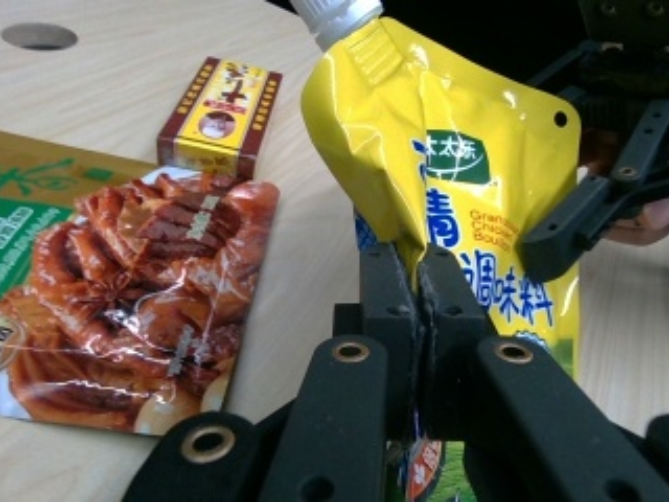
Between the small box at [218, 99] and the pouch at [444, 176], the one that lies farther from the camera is the small box.
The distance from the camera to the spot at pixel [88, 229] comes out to 0.23 metres.
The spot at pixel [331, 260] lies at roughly 0.26 metres from the camera.
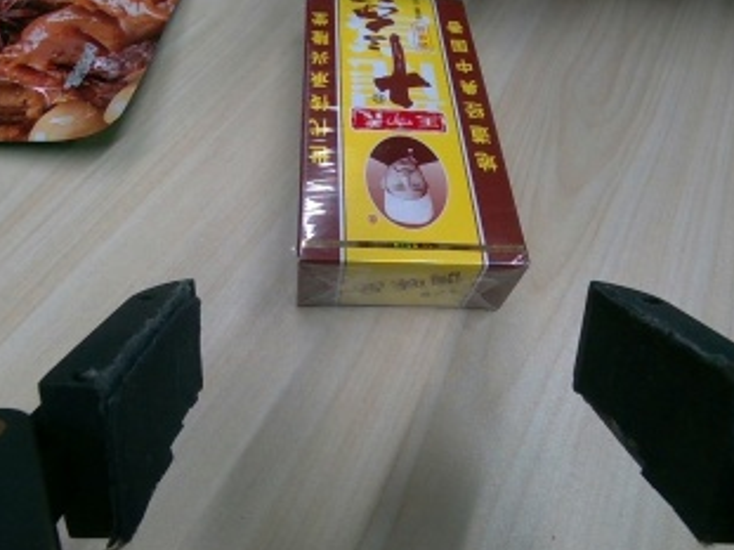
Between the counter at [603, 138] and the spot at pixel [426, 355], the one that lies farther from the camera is the counter at [603, 138].
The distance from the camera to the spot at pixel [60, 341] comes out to 0.13 metres.
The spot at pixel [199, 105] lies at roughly 0.18 metres from the camera.
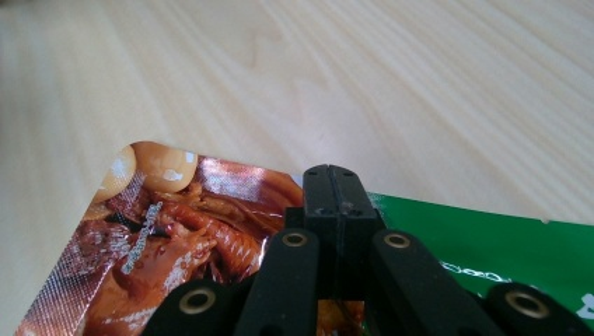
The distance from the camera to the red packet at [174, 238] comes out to 0.11 metres.
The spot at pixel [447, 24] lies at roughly 0.16 metres from the camera.
